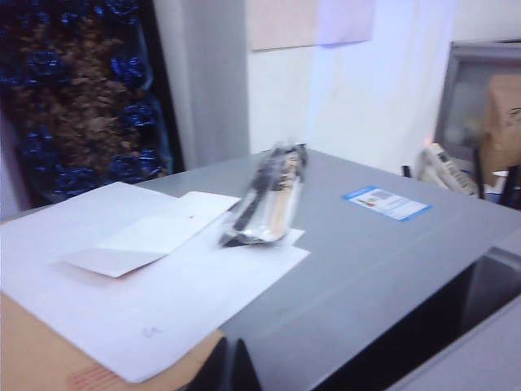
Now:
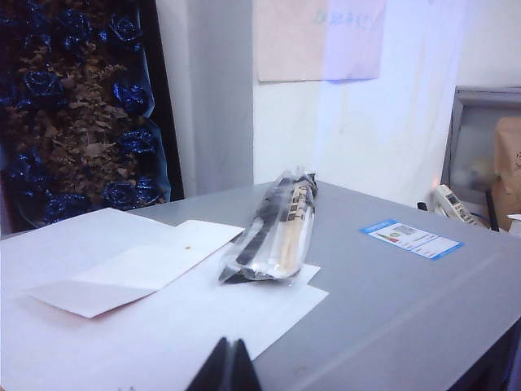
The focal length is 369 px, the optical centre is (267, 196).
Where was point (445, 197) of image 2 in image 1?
[436, 156]
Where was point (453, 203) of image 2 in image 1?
[443, 161]
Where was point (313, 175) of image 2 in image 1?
[303, 145]
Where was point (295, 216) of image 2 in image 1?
[285, 186]
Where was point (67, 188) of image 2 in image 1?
[75, 161]
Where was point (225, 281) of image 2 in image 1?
[223, 245]
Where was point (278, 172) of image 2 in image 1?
[273, 140]
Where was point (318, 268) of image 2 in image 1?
[303, 231]
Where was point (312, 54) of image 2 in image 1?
[303, 21]
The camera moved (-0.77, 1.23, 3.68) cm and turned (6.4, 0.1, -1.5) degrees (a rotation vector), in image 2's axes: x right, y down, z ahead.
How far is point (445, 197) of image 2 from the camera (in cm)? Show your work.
In image 1: (436, 156)
Lens distortion: small
Corrected for the turn = (436, 156) rotated by (-6.4, -0.1, 1.5) degrees = (435, 202)
Parallax in x = 435 − 445 = -10 px
Pixels from centre = 435 − 267 = 168 px
Depth = (focal length × move right − pixels from centre × move ahead) ÷ parallax = (369 × (-0.77) − 168 × 3.68) ÷ (-10) = (-284.13 − 618.24) ÷ (-10) = -902.37 ÷ (-10) = 90.2 cm
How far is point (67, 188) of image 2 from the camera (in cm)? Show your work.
In image 1: (75, 161)
Lens distortion: small
Corrected for the turn = (75, 161) rotated by (-6.4, -0.1, 1.5) degrees = (76, 197)
Parallax in x = 76 − 67 = 9 px, too small to triangulate
Estimated depth ≈ 44.4 cm
